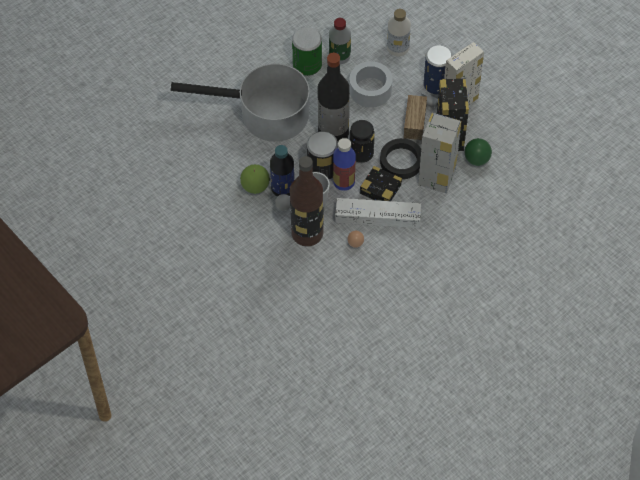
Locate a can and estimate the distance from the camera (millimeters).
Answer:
[322, 152], 3906 millimeters

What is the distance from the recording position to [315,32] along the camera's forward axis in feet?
13.427

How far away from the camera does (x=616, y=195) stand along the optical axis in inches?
156.27

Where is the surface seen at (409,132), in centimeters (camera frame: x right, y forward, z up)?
(21.8, 403.6, 26.2)

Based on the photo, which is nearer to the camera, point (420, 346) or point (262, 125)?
point (420, 346)

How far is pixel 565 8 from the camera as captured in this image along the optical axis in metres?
4.267

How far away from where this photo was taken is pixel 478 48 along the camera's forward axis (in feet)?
13.000

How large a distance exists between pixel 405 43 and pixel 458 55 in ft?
0.783

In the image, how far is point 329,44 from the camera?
413.9 cm

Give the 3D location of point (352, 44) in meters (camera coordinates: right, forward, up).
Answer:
(0.083, 4.211, 0.498)

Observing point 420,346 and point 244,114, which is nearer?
point 420,346

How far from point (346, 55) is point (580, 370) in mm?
1015

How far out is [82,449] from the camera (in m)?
3.634

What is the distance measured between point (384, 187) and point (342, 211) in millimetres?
123

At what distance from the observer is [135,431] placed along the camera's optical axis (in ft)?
11.995

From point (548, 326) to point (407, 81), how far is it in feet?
2.497

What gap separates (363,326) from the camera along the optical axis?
378.9cm
